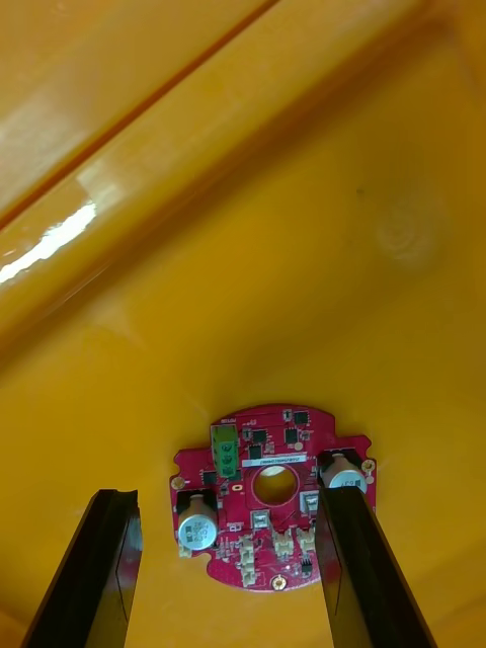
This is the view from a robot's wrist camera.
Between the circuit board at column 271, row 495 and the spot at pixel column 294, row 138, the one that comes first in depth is the spot at pixel column 294, row 138.
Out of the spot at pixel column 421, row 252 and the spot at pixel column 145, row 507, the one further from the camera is the spot at pixel column 145, row 507.
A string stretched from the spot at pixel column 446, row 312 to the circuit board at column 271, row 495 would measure 10.8 centimetres.
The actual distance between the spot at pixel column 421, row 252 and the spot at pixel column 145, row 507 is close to 16.2 centimetres.
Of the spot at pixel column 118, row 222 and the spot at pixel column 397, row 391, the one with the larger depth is the spot at pixel column 397, row 391.
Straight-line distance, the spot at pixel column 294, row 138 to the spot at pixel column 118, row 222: 8.3 centimetres.
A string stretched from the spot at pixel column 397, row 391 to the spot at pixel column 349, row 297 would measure 5.0 centimetres.
